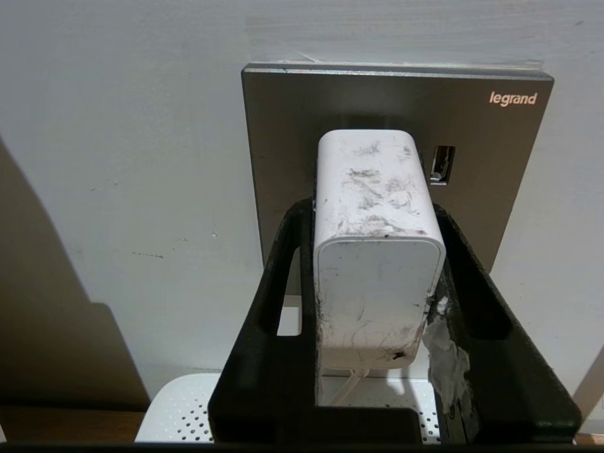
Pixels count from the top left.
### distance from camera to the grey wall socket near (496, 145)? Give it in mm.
129

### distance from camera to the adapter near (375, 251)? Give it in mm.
92

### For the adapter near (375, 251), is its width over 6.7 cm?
no

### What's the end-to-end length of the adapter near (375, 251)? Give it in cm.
6.9

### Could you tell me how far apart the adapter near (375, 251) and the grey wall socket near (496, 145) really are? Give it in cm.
6.5

